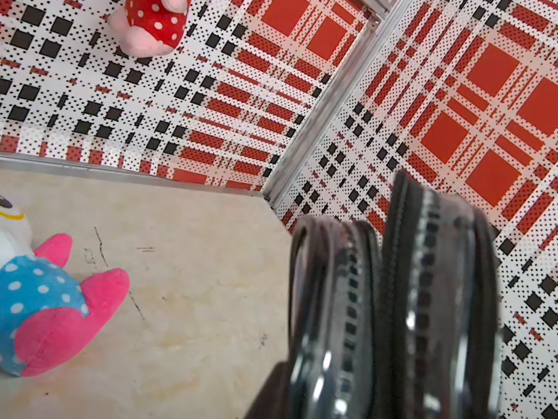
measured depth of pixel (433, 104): 0.721 metres
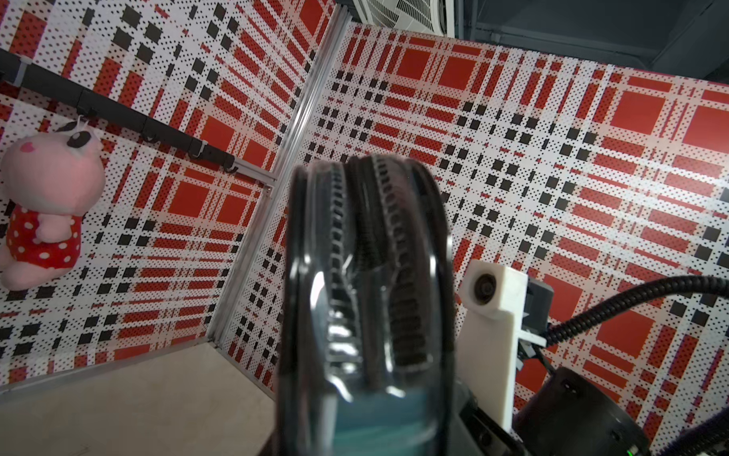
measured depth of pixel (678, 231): 0.475 metres
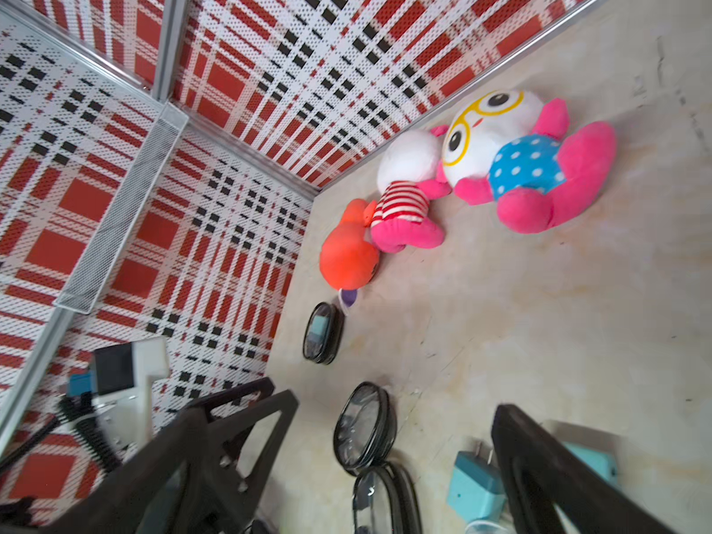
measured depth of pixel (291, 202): 0.940 metres
